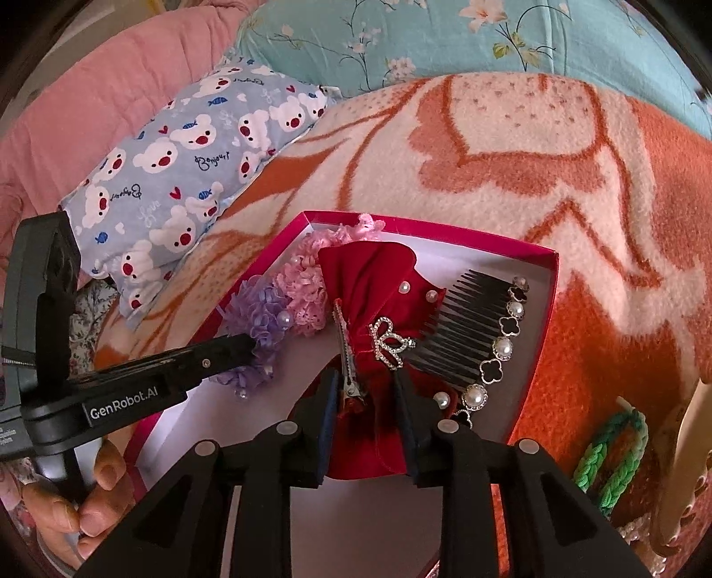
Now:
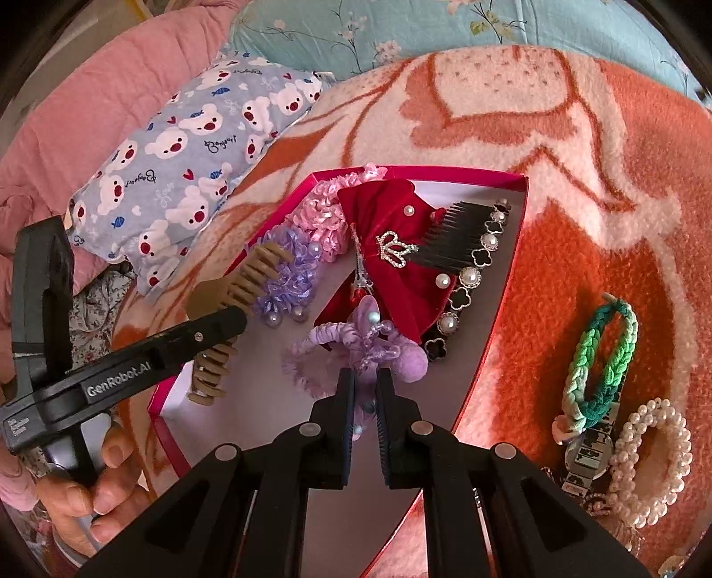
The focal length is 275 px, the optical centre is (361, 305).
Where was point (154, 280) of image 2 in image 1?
[136, 303]
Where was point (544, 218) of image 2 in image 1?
[566, 300]
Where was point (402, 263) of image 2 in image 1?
[397, 365]
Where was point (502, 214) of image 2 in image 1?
[519, 305]
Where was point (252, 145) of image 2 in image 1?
[246, 163]
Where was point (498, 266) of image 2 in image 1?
[511, 377]
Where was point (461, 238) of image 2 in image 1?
[469, 333]
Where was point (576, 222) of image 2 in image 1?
[600, 305]
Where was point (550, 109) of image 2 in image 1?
[577, 152]
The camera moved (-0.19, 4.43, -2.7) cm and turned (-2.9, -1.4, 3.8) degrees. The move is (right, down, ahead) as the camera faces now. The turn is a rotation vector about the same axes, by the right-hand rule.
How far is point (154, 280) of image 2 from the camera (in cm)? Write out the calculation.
Match in image 1: (136, 303)
Lens distortion: too large to triangulate
Depth ≈ 35.5 cm
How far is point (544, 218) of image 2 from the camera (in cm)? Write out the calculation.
Match in image 1: (566, 300)
Lens distortion: too large to triangulate
Depth ≈ 16.1 cm
